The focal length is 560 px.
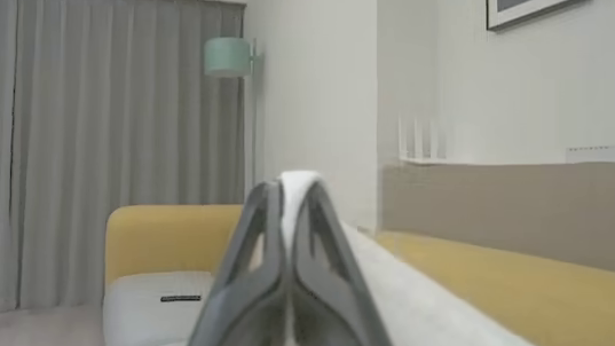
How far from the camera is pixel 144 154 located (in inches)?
146.93

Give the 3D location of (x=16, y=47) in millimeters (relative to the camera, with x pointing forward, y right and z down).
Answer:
(3437, -1849, -798)

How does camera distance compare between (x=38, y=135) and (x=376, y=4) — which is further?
(x=38, y=135)

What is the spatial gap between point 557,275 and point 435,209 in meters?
0.770

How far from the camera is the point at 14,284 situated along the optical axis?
11.190ft

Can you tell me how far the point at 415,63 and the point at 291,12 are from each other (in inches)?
43.84

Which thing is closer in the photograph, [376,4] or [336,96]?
[376,4]

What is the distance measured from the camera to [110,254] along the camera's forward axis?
2879mm

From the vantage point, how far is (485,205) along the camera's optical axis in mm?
1590

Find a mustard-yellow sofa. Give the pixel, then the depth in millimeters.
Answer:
(581, 331), 907 millimeters

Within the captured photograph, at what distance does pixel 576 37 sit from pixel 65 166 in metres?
3.037

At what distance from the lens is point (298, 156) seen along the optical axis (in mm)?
2906

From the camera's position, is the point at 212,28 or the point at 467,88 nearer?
the point at 467,88

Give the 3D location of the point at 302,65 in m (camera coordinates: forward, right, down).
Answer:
(2.889, -0.026, -0.557)

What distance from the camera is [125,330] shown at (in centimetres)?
188.4

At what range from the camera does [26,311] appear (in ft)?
10.979

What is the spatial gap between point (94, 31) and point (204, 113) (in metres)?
0.909

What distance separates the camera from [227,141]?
3.954m
